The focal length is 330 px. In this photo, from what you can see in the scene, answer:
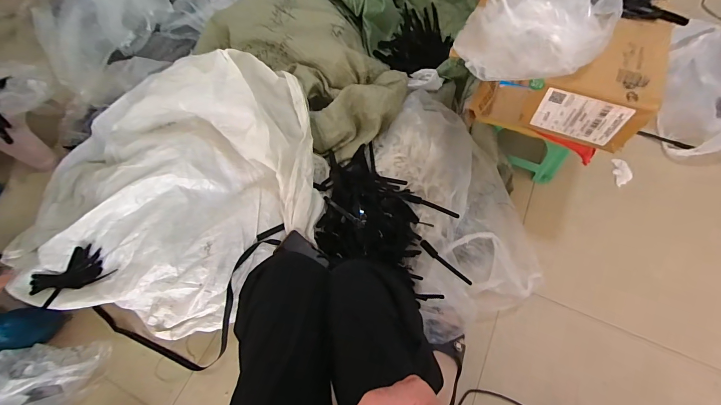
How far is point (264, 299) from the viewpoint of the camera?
44.1cm

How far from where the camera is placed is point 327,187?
0.845 metres

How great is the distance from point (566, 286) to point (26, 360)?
1.247 m

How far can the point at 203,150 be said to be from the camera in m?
0.801

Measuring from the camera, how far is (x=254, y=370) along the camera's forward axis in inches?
16.30

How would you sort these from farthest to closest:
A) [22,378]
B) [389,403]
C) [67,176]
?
[67,176], [22,378], [389,403]

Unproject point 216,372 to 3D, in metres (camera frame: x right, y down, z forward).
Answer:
(-0.325, 0.383, 0.744)

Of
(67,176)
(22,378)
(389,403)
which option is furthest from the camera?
(67,176)

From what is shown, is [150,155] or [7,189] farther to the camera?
[7,189]

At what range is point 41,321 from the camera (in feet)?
2.582

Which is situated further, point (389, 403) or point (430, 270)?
point (430, 270)

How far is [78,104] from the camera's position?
39.26 inches

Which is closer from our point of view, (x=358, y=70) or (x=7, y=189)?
(x=358, y=70)

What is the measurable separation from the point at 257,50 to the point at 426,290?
0.765 m

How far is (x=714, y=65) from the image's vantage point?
36.29 inches

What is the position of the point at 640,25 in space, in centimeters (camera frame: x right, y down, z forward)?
(59.2, -37.4, 69.8)

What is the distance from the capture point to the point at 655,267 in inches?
32.99

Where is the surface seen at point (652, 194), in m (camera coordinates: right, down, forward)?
(0.818, -0.022, 0.926)

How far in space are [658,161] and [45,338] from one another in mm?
1712

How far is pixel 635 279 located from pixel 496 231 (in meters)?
0.363

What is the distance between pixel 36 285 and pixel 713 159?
175.9cm

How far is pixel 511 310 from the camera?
0.790 m

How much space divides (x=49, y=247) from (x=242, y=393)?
2.111ft
